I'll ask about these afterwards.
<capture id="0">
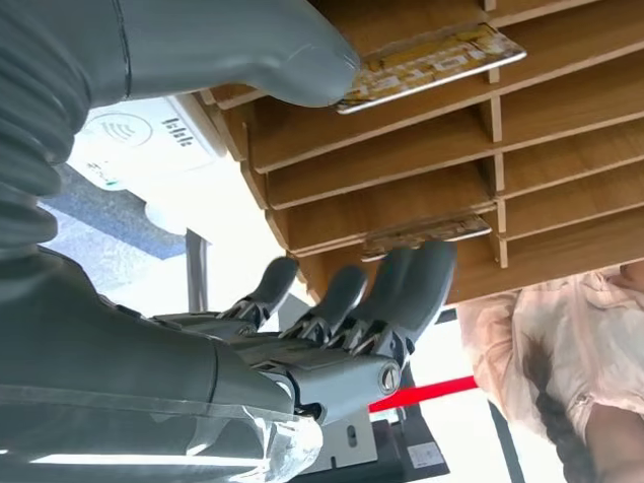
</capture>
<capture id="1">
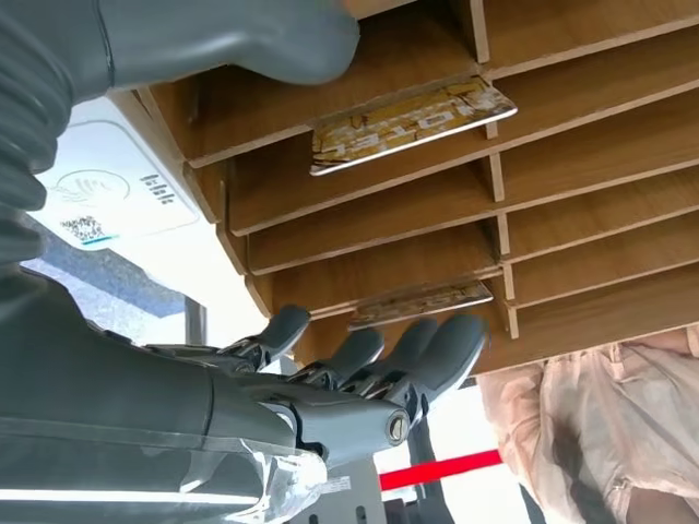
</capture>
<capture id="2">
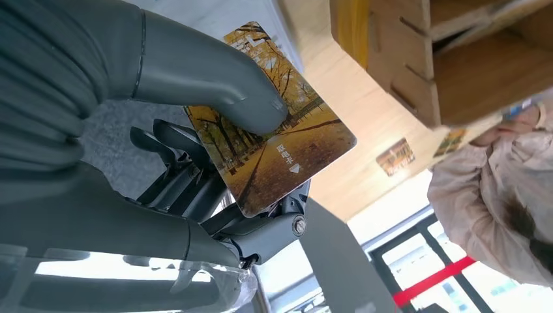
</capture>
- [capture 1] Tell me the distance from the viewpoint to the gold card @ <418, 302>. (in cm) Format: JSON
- {"estimate_cm": 18.4}
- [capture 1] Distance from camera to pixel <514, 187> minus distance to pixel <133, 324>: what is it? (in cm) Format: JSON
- {"estimate_cm": -195.1}
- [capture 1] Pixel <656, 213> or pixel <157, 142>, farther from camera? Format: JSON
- {"estimate": "pixel <157, 142>"}
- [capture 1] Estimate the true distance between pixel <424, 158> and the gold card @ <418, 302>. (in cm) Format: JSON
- {"estimate_cm": 5.9}
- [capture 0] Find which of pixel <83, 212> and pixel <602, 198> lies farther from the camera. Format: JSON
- {"estimate": "pixel <83, 212>"}
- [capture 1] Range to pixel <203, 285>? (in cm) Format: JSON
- {"estimate_cm": 36.1}
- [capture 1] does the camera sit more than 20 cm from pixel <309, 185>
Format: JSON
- {"estimate": false}
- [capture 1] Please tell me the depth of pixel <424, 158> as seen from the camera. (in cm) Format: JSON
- {"estimate_cm": 15.3}
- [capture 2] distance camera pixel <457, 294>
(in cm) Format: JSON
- {"estimate_cm": 265.9}
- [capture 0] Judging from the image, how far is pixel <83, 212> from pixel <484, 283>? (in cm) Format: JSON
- {"estimate_cm": 188.4}
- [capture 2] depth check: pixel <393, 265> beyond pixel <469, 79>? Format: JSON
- {"estimate": true}
